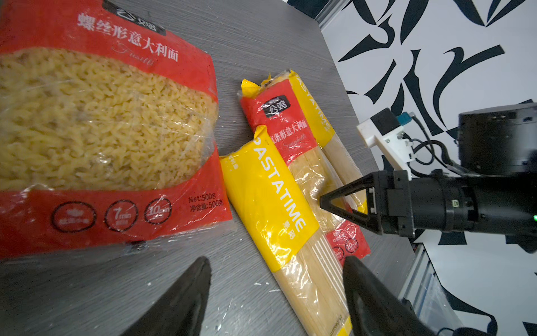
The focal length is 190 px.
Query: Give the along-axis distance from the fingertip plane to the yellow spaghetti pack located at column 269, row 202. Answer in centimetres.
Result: 12.3 centimetres
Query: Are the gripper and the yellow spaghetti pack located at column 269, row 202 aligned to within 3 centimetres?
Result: No
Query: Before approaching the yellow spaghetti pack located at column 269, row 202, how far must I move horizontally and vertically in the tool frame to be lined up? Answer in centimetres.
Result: 0.5 centimetres left, 5.8 centimetres down
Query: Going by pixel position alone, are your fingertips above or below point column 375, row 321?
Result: Above
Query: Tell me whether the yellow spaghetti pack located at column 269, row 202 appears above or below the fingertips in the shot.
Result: Above
